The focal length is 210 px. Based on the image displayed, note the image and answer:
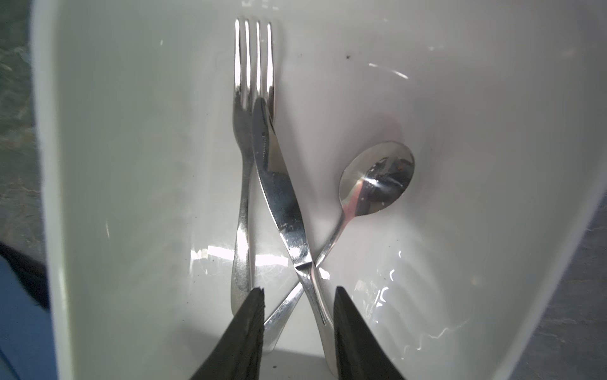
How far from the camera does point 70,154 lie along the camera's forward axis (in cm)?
6.4

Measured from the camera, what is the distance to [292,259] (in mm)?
135

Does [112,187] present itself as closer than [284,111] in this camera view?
Yes

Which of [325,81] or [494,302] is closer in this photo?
[494,302]

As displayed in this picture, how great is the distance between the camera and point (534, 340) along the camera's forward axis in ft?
0.50

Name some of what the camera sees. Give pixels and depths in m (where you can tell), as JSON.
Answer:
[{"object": "glossy white tray", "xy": [131, 165], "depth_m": 0.088}, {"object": "mirror-polished metal fork", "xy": [243, 184]}]

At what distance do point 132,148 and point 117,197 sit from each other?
1.9 cm

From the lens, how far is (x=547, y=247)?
7.0 centimetres

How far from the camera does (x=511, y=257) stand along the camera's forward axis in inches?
3.14

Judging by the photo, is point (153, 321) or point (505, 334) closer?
point (505, 334)

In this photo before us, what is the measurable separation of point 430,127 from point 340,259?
90mm

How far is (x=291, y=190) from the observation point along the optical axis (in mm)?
122

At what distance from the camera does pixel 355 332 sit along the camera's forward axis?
2.64 inches

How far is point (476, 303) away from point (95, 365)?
0.529 ft

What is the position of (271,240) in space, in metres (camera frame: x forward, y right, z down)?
(0.136, -0.017, 0.035)

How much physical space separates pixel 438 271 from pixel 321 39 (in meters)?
0.13

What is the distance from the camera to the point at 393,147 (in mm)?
115

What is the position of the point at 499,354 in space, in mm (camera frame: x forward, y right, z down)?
(80, 76, 61)
